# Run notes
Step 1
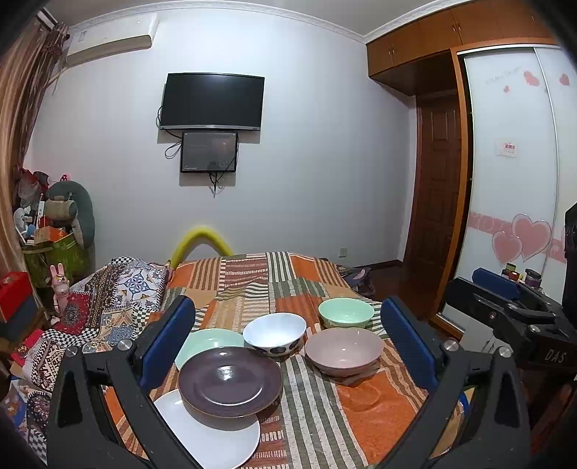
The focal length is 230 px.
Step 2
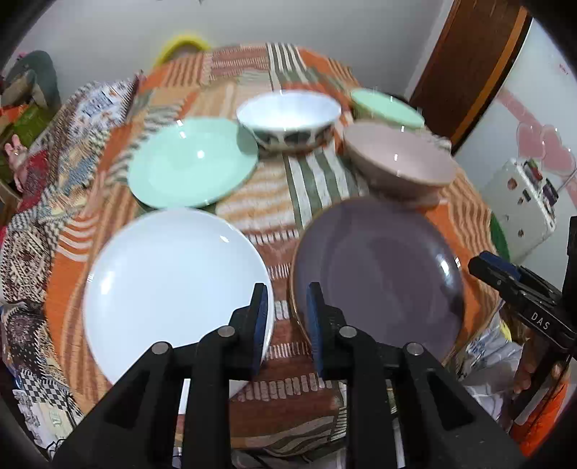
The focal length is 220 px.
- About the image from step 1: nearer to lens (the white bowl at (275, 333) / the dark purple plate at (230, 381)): The dark purple plate.
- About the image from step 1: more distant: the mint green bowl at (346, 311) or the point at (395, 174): The point at (395, 174).
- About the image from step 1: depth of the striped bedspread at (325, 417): 0.277 m.
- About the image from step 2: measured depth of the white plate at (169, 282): 0.190 m.
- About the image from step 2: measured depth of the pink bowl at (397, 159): 0.290 m.
